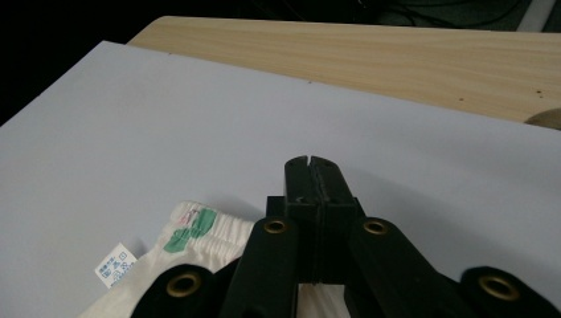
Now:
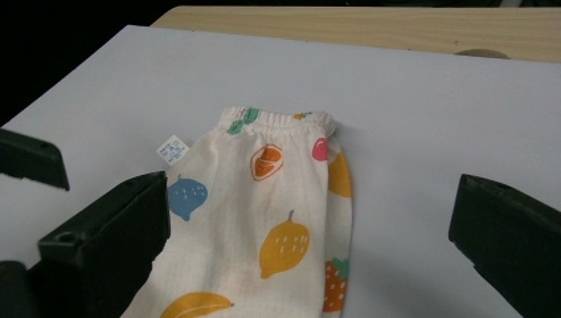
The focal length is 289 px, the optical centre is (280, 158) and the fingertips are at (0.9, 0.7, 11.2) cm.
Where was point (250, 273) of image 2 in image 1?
out of view
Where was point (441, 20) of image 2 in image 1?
[506, 53]
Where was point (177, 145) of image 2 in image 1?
[125, 259]
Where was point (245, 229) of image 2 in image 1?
out of view
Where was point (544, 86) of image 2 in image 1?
out of view
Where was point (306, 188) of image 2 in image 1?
out of view
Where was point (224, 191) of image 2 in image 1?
out of view
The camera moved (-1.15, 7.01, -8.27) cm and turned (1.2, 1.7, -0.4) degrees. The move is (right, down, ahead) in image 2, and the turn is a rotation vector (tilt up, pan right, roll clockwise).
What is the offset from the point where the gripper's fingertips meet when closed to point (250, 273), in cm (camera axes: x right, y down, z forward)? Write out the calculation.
In image 1: out of view, so can't triangulate
Depth by eye: about 16.5 cm
Right of the camera = (x - centre x) * depth / focal length = (250 - 280) * 16.5 / 289 = -1.7 cm
Down from the camera = (y - centre y) * depth / focal length = (273 - 158) * 16.5 / 289 = 6.6 cm
Offset = (right, down, depth) - fingertips = (-1.7, 6.6, 16.5) - (0.9, 0.7, 11.2) = (-2.6, 5.9, 5.3) cm
Between the fingers? no
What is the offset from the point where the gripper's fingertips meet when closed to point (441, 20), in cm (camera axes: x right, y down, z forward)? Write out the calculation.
In image 1: (506, 53)
Lens distortion: small
Corrected for the turn = (506, 53) rotated by (-1.2, -1.7, 0.4) degrees = (492, 64)
Shift in x = 492 - 441 = 51 px
Pixels from centre = 492 - 280 = 212 px
Depth = (focal length * move right - pixels from centre * move ahead) / shift = (289 * (-1.15) - 212 * (-8.27)) / 51 = (-332.35 - (-1753.24)) / 51 = 1420.89 / 51 = 27.9 cm
Right of the camera: about 15.8 cm
Down from the camera: about -13.5 cm
Offset = (right, down, depth) - fingertips = (15.8, -13.5, 27.9) - (0.9, 0.7, 11.2) = (14.9, -14.2, 16.7) cm
Between the fingers? no
